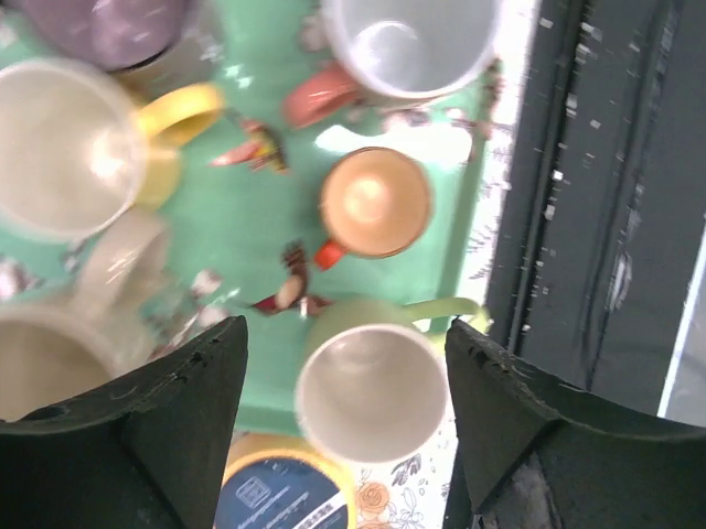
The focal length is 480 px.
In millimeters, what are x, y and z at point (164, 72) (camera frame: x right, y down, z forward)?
(-96, -98, 240)

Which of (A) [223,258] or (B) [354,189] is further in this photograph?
(A) [223,258]

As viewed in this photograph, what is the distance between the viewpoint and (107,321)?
20.9cm

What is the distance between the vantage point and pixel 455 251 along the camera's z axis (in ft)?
1.12

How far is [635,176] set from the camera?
0.34 m

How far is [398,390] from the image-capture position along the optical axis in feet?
0.98

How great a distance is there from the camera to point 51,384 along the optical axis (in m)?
0.25

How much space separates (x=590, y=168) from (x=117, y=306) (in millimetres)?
317

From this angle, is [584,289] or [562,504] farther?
[584,289]

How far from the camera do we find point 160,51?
22.7 cm

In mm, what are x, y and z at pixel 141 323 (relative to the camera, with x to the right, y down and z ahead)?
(-107, 30, 238)

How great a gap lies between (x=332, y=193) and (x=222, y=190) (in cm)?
9.5

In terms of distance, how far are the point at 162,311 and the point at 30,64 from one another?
17.9 cm

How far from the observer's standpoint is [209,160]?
0.32 meters

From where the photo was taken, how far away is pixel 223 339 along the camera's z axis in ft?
0.40

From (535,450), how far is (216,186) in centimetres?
29.2

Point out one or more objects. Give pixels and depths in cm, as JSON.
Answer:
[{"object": "green tray", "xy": [245, 220], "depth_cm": 33.2}]

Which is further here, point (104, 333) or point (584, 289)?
point (584, 289)
